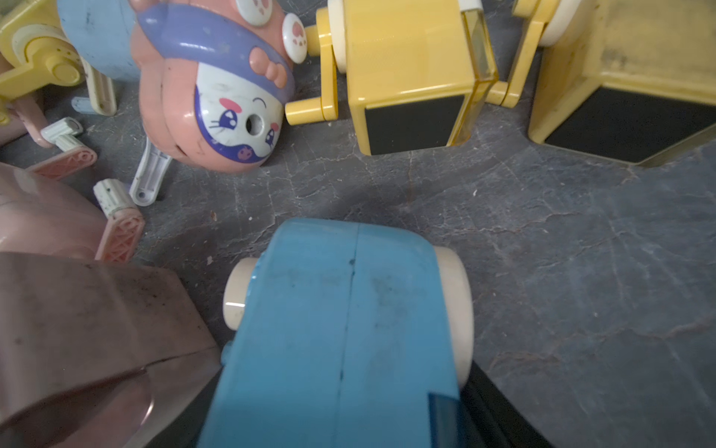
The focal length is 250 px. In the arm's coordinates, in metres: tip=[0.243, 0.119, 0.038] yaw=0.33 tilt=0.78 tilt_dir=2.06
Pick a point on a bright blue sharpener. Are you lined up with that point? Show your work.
Bright blue sharpener: at (341, 330)
Going straight down, the gripper lands at: (354, 362)
Offset right in the image ≈ 0.003 m
Offset up in the image ≈ 0.014 m
Image right, in the arm's axes = (cos(yaw), sin(yaw)) = (cos(0.33), sin(0.33)) = (0.946, 0.324)
Image up, in the arm's axes = (-sin(yaw), cos(yaw)) = (-0.324, 0.946)
Move = offset right × image right + offset up × image up = 0.003 × (0.946, 0.324) + 0.014 × (-0.324, 0.946) = (-0.002, 0.014) m
New position = tip + move = (0.243, 0.119) + (-0.002, 0.014) = (0.241, 0.133) m
Distance to move = √((-0.002)² + 0.014²) = 0.014 m
Lined up (within 0.02 m)? 0.014 < 0.02, so yes
